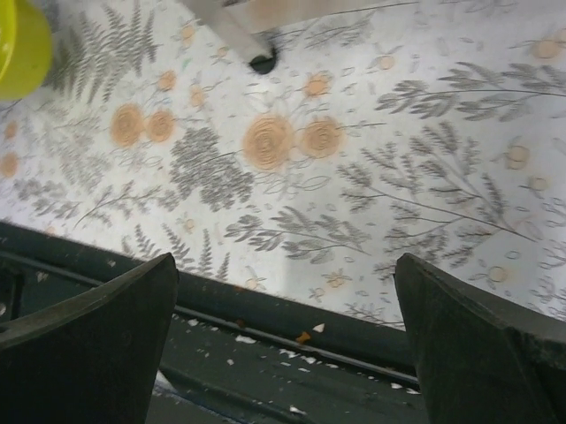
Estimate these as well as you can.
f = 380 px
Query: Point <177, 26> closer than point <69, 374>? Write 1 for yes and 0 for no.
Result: 0
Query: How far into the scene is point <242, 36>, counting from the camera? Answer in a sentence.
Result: The distance from the camera to point <242, 36> is 25.0 cm.
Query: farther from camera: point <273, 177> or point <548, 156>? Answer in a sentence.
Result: Given point <273, 177> and point <548, 156>, the farther one from the lens is point <273, 177>.
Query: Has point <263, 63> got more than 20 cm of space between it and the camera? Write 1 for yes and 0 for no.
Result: 1
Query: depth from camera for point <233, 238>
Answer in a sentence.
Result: The depth of point <233, 238> is 29.0 cm.
